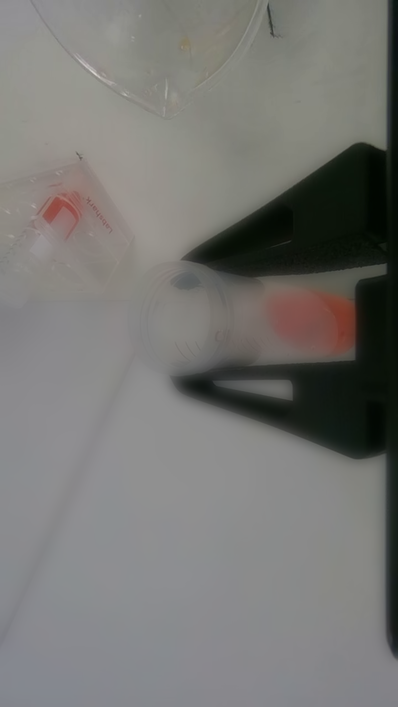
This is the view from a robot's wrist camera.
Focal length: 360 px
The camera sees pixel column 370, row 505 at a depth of 24 centimeters.
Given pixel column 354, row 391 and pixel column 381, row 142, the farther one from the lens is pixel column 381, row 142.
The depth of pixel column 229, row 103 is 23 centimeters.
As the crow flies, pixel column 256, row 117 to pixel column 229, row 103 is 2 centimeters.
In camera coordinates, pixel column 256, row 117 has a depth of 23 centimeters.
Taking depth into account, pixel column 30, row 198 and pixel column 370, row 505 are 36 centimeters apart.
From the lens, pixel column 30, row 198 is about 30 centimeters away.
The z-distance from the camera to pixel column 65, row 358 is 44 centimeters.
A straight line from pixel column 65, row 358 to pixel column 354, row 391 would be 42 centimeters long.
